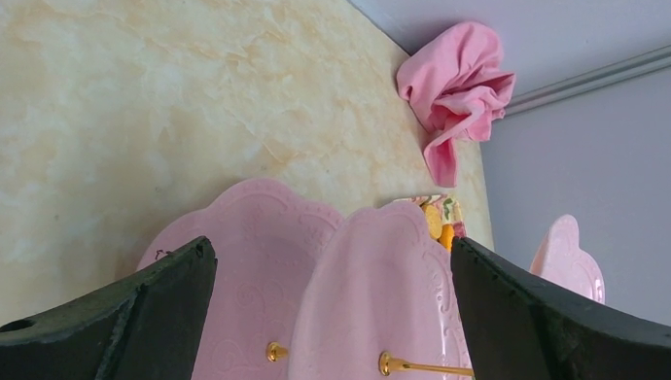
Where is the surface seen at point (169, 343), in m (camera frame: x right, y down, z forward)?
(-0.043, 0.040, 0.107)

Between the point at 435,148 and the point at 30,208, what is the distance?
0.50 m

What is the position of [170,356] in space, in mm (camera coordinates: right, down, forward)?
(-43, 43, 107)

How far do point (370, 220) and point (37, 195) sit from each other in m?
0.18

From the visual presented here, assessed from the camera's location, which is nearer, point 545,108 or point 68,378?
point 68,378

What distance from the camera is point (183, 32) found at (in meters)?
0.32

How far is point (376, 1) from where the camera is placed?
58.3 centimetres

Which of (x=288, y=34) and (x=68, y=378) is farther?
(x=288, y=34)

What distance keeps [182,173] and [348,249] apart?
140 millimetres

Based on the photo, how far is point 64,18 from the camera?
25.6 cm

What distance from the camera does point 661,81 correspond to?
2.348 feet

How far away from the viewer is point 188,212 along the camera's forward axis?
0.29m

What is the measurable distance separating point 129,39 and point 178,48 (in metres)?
0.04

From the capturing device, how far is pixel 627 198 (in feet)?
2.34

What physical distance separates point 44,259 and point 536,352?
238 millimetres

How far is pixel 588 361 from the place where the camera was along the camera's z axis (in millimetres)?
69

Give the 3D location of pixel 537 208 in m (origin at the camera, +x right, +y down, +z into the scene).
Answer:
(0.385, 0.035, 0.803)

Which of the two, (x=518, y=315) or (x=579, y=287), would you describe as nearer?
(x=518, y=315)

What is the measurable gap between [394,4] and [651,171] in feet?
1.68

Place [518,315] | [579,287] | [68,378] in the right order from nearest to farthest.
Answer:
[68,378], [518,315], [579,287]

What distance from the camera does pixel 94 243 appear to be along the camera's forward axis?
0.24 meters

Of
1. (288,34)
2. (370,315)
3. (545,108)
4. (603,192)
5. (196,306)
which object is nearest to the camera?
(196,306)

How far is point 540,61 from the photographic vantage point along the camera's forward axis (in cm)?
74.3
